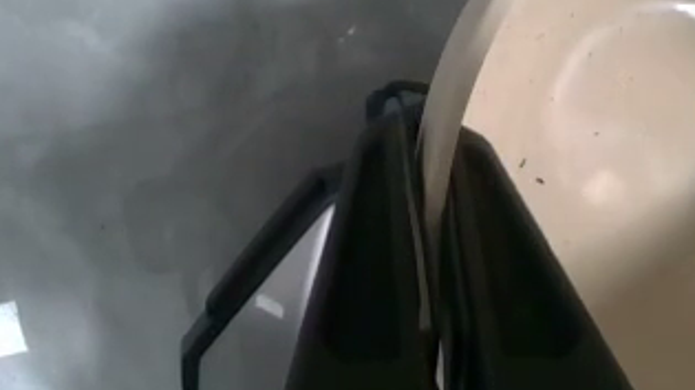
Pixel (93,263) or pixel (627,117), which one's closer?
Pixel (627,117)

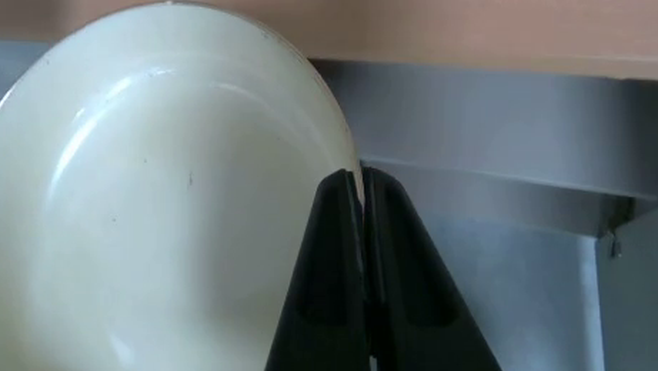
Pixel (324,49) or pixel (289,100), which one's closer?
Pixel (289,100)

